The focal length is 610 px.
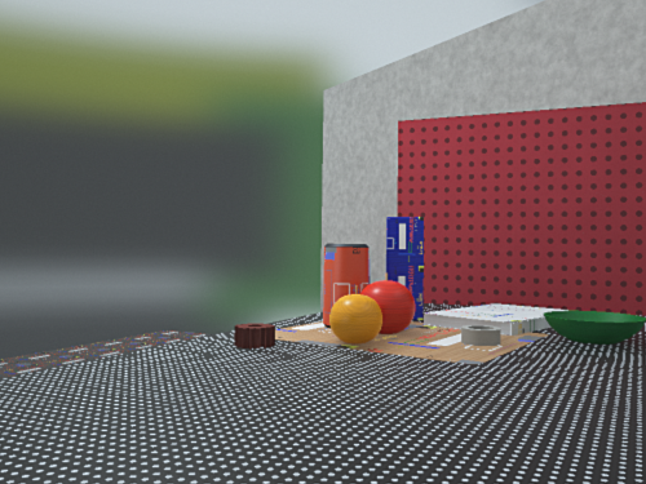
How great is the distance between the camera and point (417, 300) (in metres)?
0.984

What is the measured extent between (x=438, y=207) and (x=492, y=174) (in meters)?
0.143

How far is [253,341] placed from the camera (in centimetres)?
72.1

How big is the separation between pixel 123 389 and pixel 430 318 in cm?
51.6

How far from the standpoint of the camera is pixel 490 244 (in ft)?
4.404

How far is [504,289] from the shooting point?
132.7 cm

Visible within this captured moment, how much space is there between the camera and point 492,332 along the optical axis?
74.2cm

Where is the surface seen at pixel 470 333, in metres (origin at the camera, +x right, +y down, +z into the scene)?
(0.182, 0.113, 0.747)

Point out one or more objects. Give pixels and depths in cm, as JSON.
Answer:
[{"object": "box", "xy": [407, 256], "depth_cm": 98.6}, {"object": "gear", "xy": [255, 336], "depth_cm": 72.1}, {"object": "can", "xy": [344, 274], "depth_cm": 87.1}, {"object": "book", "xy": [494, 316], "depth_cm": 88.8}]

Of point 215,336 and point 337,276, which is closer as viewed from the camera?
point 215,336

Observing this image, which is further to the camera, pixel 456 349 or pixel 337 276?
pixel 337 276

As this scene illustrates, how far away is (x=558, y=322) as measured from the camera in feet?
2.503

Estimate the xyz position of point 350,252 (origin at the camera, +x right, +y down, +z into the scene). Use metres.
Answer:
(0.040, 0.015, 0.871)

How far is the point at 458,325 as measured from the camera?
0.887 m

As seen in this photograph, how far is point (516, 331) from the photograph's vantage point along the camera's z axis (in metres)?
0.833

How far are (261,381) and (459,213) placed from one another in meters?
0.920

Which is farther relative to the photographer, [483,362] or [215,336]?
[215,336]

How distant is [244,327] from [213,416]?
0.286m
